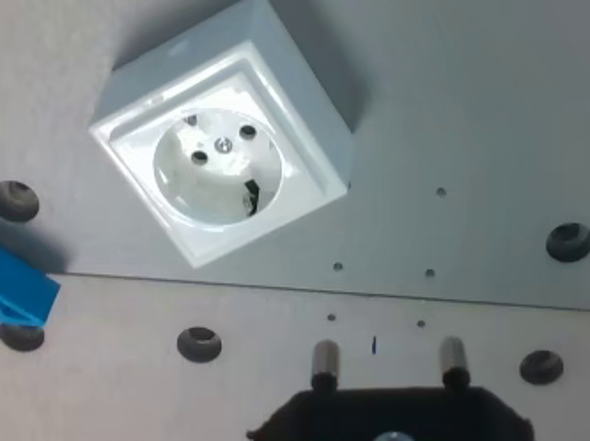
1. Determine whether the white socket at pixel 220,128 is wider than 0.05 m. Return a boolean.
true
